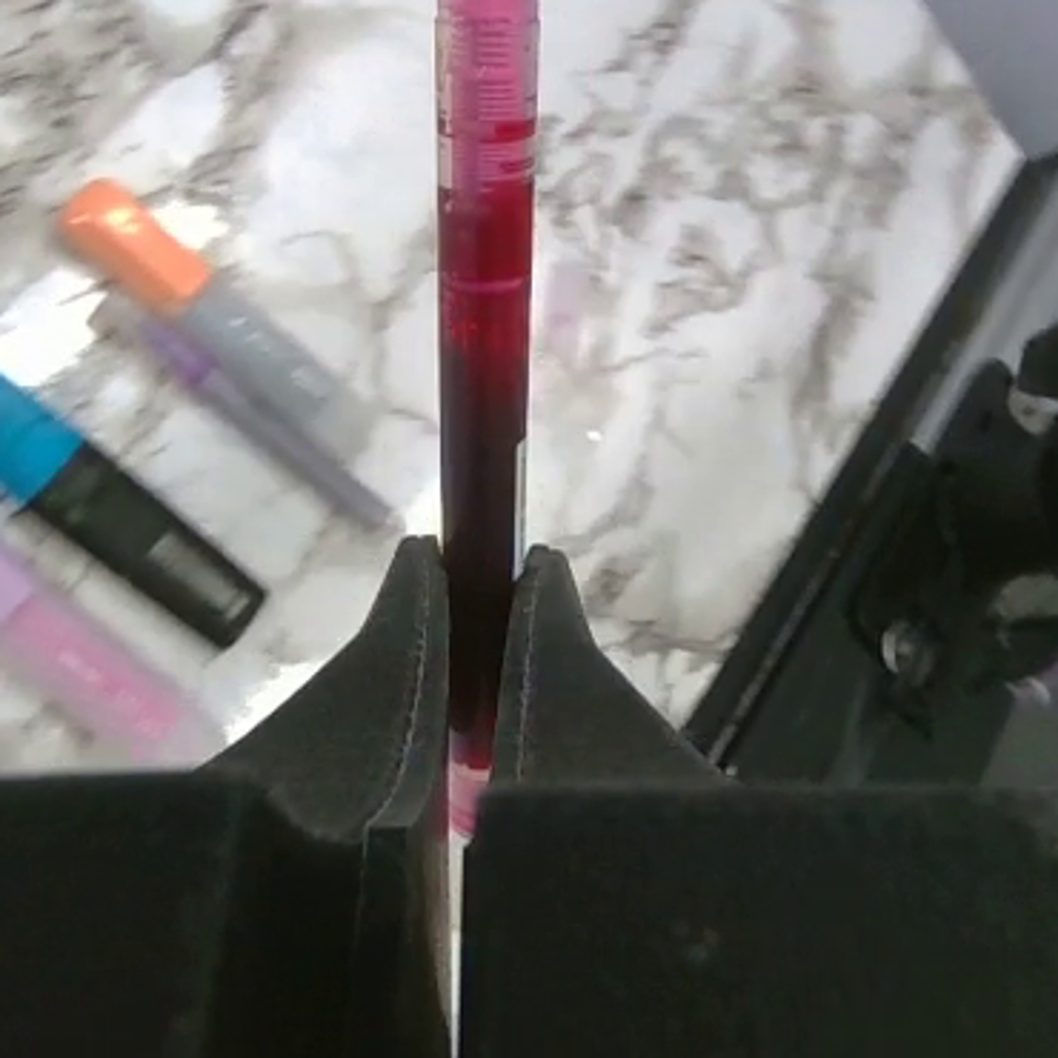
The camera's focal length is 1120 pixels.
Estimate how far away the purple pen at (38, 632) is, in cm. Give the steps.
Physical size: about 2.4 cm
Edge pixels: (8, 670), (66, 599)
Size in the image = sqrt((66 - 8)^2 + (670 - 599)^2) = 92 px
Depth = focal length * physical size / size in the image = 1120 * 2.4 / 92 = 29.2 cm
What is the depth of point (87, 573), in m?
0.329
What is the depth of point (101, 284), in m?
0.349
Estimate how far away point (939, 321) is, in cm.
60.1
